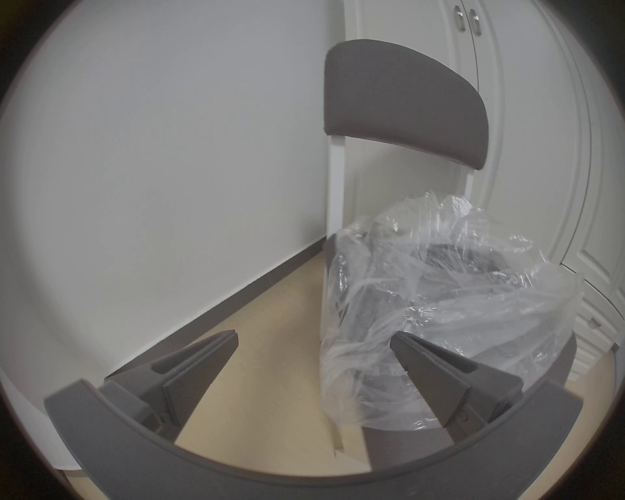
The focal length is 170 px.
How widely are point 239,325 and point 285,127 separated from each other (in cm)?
80.3

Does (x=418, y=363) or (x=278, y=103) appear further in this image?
(x=278, y=103)

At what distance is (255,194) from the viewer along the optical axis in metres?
0.581

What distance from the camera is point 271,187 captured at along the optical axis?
0.627 m

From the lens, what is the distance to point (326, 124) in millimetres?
229

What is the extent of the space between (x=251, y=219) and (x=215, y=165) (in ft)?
0.756

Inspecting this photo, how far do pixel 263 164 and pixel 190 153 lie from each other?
0.853ft

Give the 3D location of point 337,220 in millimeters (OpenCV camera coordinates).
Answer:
(47, -56, 312)

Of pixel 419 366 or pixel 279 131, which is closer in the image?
pixel 419 366

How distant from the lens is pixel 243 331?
589 millimetres

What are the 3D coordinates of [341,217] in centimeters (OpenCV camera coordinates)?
(5.5, -6.3, 30.9)

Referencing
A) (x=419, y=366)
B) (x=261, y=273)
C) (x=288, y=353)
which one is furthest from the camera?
(x=261, y=273)

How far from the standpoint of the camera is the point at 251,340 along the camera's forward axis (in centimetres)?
55.6

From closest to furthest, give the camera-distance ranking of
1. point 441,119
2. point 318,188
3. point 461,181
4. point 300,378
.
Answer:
point 441,119 → point 461,181 → point 300,378 → point 318,188

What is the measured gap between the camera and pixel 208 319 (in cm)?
56.0

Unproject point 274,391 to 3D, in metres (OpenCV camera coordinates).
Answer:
(-0.112, 0.422, 0.408)

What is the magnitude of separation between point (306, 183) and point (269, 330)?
2.182 feet

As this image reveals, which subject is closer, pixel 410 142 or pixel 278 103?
pixel 410 142

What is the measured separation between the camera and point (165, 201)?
353mm

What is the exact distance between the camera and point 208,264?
0.522 metres

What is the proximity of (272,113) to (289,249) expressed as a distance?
59.6 centimetres

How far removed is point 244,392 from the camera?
398mm

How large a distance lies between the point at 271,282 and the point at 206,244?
371 millimetres
